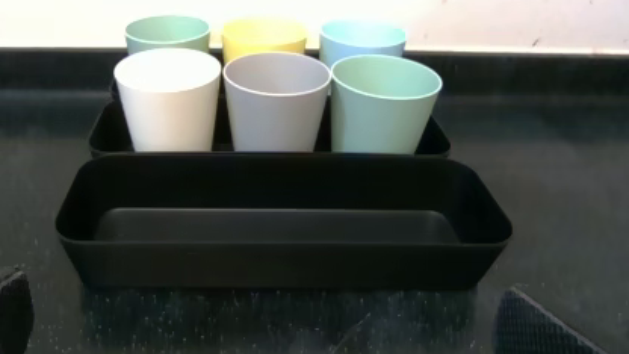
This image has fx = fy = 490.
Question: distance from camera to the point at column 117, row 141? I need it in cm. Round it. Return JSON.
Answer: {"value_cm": 37}

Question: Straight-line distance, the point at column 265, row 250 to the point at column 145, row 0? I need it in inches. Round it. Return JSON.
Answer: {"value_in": 12}

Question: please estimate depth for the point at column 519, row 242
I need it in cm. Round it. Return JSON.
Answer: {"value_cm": 36}

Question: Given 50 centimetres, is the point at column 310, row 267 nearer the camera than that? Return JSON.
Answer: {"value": true}

